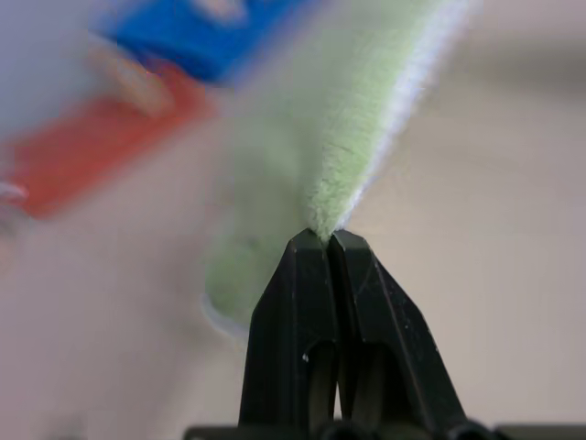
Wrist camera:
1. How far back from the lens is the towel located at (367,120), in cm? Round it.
Around 10 cm
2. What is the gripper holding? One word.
Cloth
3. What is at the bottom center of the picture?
Black gripper jaws
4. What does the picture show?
A black gripper pinches a fuzzy green cloth with a white edge above a pale surface, with blurry red and blue objects at the upper left.
